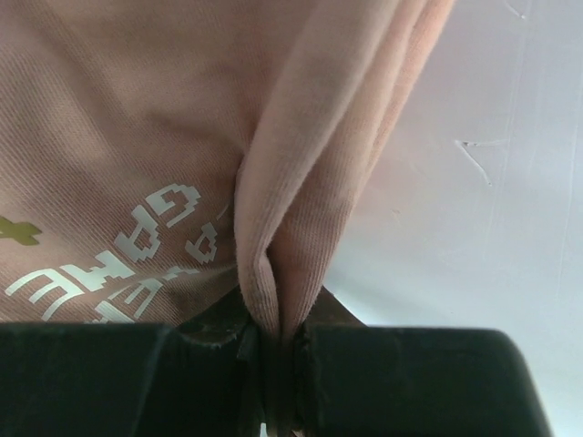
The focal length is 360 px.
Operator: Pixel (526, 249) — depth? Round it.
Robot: About 17 centimeters from the camera.
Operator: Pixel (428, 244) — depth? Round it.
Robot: About 22 centimeters from the camera.
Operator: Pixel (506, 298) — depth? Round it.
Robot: About 21 centimeters from the camera.
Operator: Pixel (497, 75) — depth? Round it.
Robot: About 13 centimeters from the camera.
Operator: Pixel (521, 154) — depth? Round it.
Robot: About 14 centimeters from the camera.
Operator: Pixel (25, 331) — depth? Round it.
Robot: About 3 centimeters from the camera.
